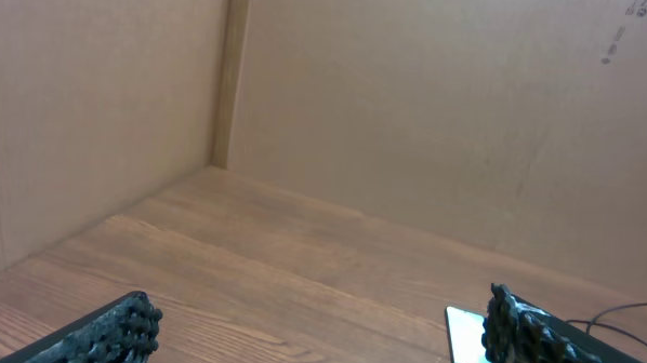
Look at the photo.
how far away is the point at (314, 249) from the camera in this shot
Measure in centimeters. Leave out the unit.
79.2
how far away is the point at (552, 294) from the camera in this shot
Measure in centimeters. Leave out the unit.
81.5
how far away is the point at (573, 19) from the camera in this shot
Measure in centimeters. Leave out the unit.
76.2
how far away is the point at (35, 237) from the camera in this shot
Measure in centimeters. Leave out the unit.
59.6
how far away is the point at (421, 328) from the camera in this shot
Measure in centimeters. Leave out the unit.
62.7
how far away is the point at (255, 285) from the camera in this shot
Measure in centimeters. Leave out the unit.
64.5
